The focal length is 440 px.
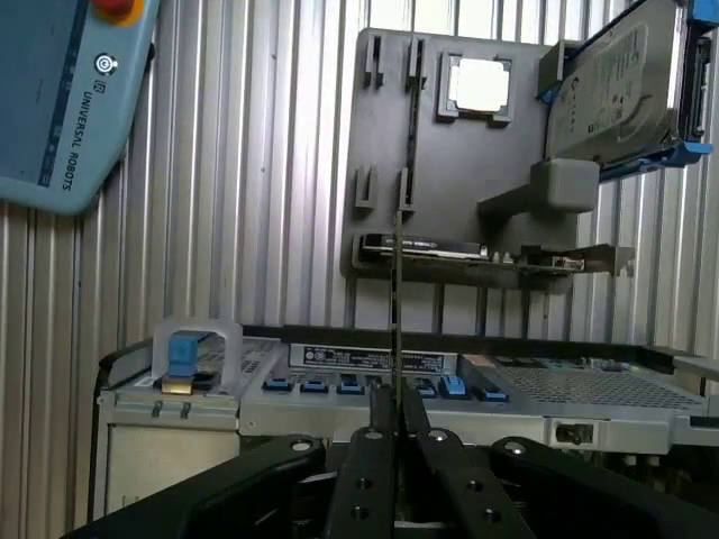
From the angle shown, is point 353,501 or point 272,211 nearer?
point 353,501

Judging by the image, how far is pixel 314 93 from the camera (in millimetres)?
390

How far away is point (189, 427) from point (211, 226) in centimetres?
20.8

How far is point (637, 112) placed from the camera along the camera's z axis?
0.269 m

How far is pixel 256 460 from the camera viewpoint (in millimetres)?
95

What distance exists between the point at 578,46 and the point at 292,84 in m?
0.236

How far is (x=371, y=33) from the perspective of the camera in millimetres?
382

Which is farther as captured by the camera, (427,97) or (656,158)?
(427,97)

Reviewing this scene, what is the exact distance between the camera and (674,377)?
342 mm

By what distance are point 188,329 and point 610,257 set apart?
25.9 centimetres

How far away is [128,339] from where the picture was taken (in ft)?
1.261

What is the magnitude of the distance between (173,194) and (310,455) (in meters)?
0.344

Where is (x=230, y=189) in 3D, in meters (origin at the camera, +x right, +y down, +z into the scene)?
(-0.112, -0.075, 0.387)

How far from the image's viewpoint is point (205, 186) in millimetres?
386

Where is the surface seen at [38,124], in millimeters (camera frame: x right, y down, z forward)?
(-253, -119, 346)

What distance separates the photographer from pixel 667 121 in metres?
0.245

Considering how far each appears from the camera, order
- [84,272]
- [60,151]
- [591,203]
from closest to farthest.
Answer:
[591,203]
[60,151]
[84,272]
